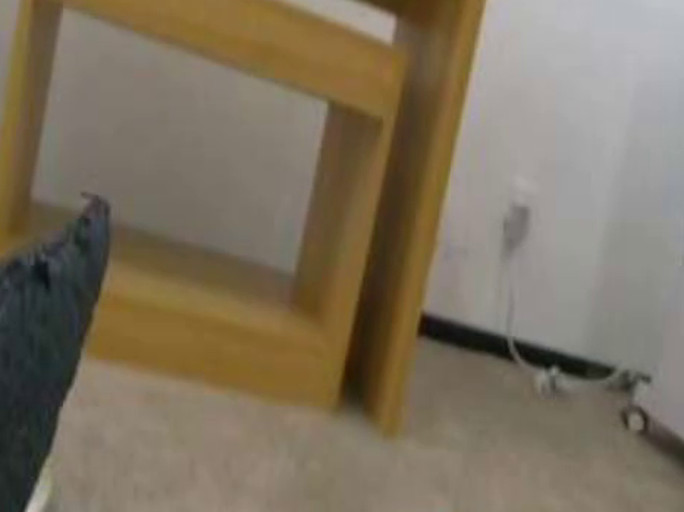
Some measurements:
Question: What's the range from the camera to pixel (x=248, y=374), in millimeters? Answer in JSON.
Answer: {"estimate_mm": 1204}

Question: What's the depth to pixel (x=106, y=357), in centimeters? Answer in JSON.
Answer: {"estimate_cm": 114}

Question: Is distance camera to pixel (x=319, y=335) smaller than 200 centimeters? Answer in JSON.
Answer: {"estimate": true}

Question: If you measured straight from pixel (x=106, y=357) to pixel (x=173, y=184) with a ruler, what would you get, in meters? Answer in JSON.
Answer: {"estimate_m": 0.67}

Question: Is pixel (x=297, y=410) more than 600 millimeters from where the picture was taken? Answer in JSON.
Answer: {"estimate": true}

